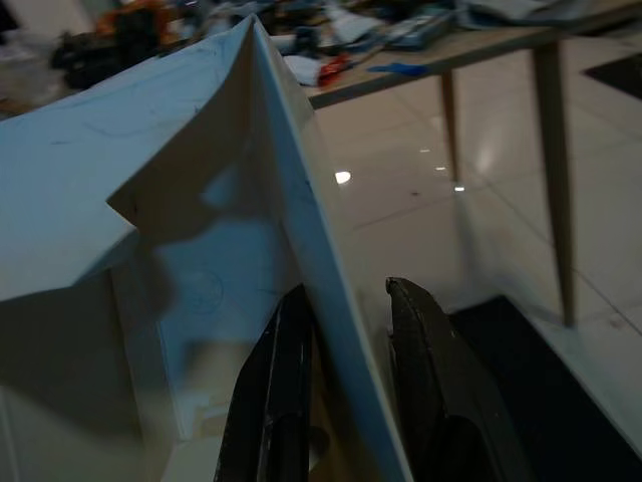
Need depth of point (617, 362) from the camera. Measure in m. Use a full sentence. Measured from the camera, point (617, 362) is 0.835 metres away.
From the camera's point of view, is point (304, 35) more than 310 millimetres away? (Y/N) Y
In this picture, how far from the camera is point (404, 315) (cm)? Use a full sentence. The camera is separated from point (404, 315) by 8.5 centimetres.
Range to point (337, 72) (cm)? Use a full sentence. From the lens, point (337, 72) is about 54.8 centimetres away.
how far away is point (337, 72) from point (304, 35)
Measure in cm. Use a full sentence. The straight-line distance between point (304, 35) and point (337, 72) is 11.0 centimetres.
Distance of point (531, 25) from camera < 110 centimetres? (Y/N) Y
